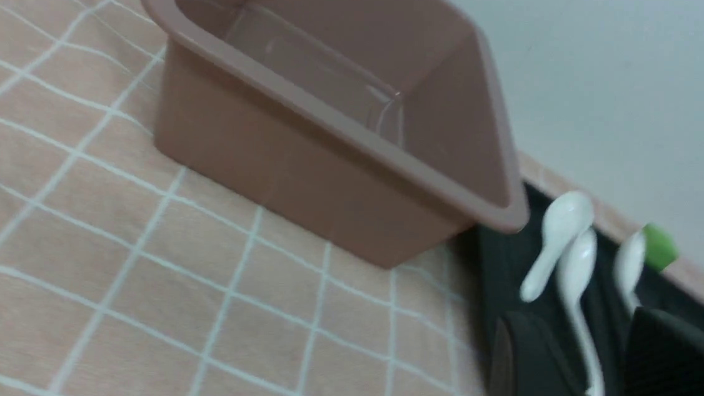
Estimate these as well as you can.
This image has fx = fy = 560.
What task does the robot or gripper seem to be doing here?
Possibly picking up or sorting utensils
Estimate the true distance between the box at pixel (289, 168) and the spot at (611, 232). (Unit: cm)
About 47.2 cm
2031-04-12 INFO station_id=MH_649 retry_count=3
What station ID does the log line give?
MH_649
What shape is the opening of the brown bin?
Rectangular with rounded corners
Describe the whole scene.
An empty brown plastic bin sits on a surface covered with a tan and pale grid pattern. To its right is a dark area holding white spoon-like utensils and something green, with a plain grey background behind. Dark gripper fingers show at the bottom right.
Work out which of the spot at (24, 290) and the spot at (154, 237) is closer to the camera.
The spot at (24, 290)
